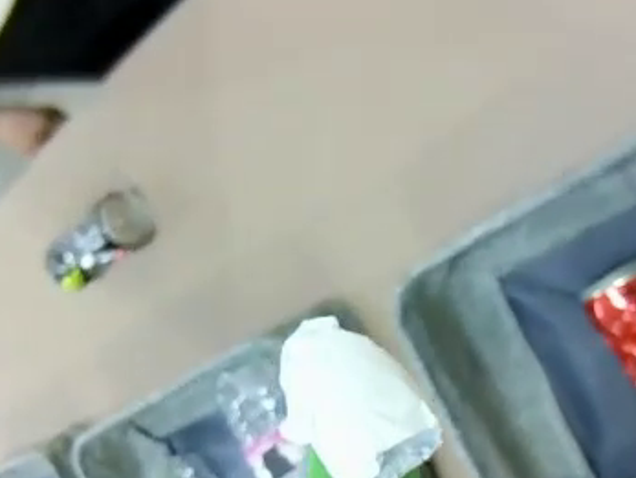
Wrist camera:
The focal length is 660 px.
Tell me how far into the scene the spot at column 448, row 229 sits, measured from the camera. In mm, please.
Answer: 447
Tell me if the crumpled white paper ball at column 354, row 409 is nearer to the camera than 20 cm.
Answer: Yes.
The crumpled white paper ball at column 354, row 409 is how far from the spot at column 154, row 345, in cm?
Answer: 52.2
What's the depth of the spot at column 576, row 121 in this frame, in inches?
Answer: 15.5
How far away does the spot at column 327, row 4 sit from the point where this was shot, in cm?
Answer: 47.2
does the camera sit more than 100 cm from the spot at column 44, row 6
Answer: No.
